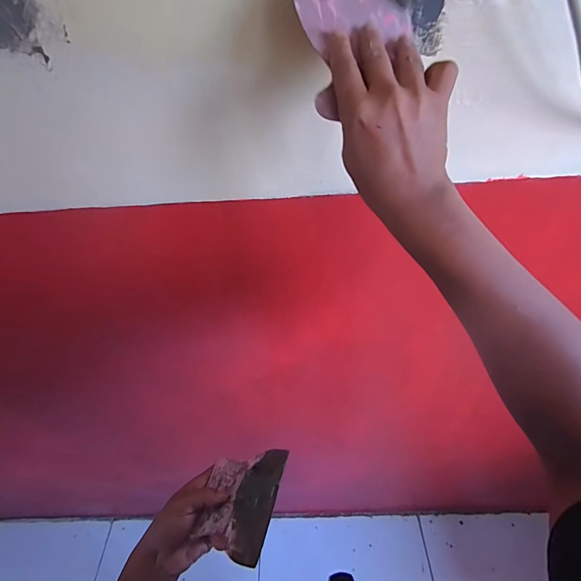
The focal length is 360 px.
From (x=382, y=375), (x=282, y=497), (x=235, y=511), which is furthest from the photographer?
(x=282, y=497)

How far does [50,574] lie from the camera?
51.09 inches

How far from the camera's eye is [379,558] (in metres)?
1.235

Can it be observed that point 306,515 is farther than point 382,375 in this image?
Yes

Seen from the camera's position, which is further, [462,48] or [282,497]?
[282,497]

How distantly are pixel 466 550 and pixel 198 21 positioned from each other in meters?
1.571

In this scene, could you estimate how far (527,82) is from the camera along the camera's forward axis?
385 millimetres

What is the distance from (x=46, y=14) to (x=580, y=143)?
593 mm

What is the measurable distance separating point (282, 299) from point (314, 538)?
1.087 m

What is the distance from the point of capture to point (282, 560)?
4.042 ft

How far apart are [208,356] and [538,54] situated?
2.268 feet

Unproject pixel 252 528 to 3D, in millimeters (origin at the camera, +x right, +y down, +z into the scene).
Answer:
(-41, 255, 377)

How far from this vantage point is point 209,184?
18.22 inches

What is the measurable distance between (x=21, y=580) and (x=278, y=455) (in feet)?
5.122

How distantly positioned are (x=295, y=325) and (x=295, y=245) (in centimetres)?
19.7

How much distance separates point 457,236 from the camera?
0.262m

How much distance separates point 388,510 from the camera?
51.62 inches

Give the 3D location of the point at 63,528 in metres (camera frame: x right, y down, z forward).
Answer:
(-0.910, 0.953, 1.400)

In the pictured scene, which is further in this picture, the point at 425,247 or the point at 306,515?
the point at 306,515

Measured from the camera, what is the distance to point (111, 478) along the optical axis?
5.928 feet

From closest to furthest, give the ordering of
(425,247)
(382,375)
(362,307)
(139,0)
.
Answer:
(425,247), (139,0), (362,307), (382,375)

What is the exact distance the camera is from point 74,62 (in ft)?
1.195

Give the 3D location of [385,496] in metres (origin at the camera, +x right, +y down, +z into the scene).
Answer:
(0.341, 0.740, 1.275)
